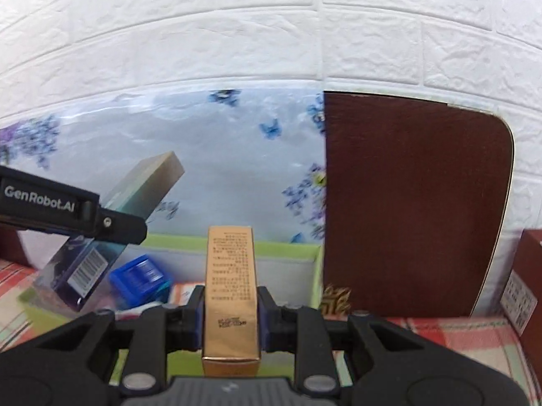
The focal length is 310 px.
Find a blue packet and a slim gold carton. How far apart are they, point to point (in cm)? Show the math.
Blue packet: at (141, 279), depth ≈ 33.0 cm
Slim gold carton: at (230, 293), depth ≈ 12.7 cm
Offset across the image ≈ 10.5 cm
Depth offset = 33.0 − 12.7 = 20.3 cm
Total distance = √(offset across the image² + depth offset²) = √(10.5² + 20.3²) = 22.9 cm
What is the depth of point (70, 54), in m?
0.320
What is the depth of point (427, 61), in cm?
22.5
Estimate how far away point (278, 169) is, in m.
0.289
